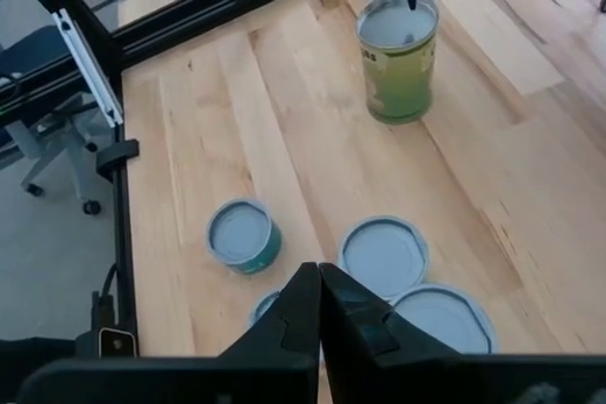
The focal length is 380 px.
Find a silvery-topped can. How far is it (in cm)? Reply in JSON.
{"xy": [398, 22], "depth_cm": 31.7}
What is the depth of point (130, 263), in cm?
40.3
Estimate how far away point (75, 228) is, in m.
1.608
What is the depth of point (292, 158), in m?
0.403
